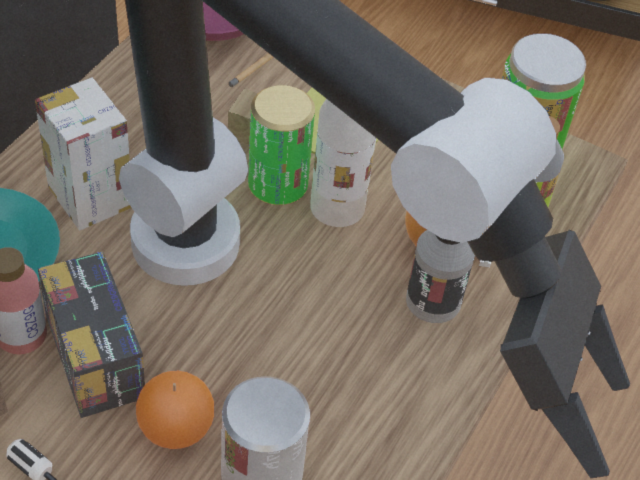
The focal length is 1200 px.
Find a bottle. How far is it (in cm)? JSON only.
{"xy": [340, 168], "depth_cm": 121.5}
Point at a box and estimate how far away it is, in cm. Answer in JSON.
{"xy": [92, 333], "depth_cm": 108.2}
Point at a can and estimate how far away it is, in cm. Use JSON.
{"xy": [264, 431], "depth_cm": 99.3}
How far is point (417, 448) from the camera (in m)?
1.119
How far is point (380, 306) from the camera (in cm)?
122.1
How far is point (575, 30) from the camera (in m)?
2.880
